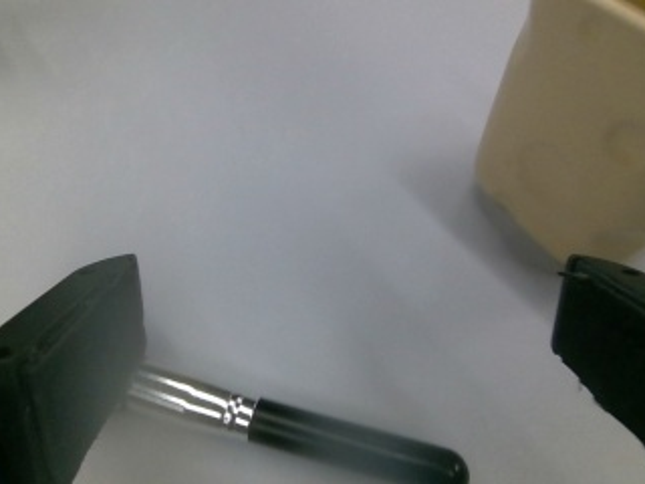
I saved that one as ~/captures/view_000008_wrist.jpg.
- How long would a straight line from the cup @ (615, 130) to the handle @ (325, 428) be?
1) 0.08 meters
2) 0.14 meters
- 2
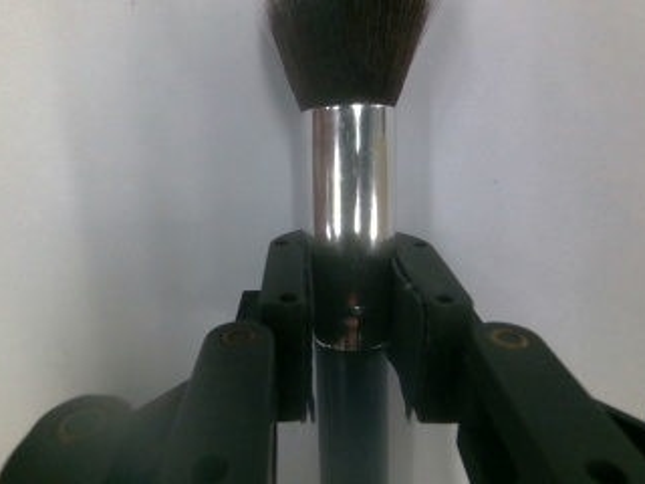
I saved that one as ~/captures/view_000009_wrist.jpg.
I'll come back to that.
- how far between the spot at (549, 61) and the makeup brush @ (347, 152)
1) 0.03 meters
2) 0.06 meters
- 2
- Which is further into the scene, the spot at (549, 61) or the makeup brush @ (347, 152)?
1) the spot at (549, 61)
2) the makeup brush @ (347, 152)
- 1
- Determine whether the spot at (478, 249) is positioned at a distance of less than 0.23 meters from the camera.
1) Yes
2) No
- 1
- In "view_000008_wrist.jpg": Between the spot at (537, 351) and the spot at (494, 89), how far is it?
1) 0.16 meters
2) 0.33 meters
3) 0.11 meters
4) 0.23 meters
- 1
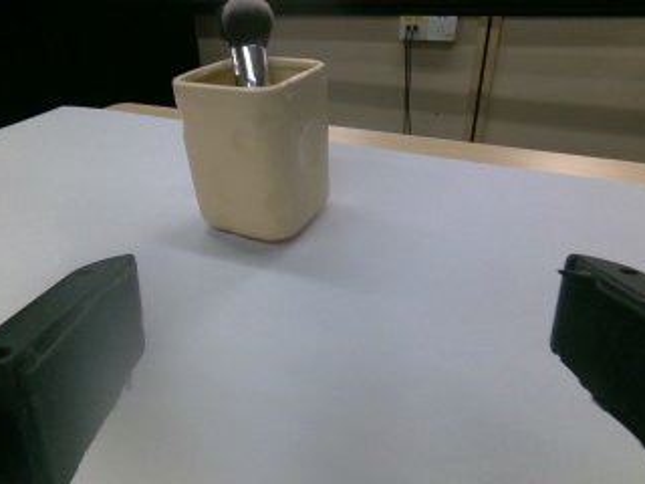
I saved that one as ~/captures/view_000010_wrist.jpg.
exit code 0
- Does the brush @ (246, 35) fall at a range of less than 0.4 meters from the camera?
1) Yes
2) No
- 1
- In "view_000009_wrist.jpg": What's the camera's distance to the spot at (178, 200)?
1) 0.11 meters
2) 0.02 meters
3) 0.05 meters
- 1
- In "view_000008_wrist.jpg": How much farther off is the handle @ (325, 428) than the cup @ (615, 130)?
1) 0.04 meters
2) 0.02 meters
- 2
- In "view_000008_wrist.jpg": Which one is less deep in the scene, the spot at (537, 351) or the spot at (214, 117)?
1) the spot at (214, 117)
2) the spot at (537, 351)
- 2
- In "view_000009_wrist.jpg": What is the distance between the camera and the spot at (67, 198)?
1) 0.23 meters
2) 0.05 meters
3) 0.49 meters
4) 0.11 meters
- 4
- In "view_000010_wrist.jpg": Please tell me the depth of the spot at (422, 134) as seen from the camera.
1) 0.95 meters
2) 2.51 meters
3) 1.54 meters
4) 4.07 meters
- 3
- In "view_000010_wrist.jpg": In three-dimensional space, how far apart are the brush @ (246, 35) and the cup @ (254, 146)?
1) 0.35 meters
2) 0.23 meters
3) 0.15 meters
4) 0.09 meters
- 4
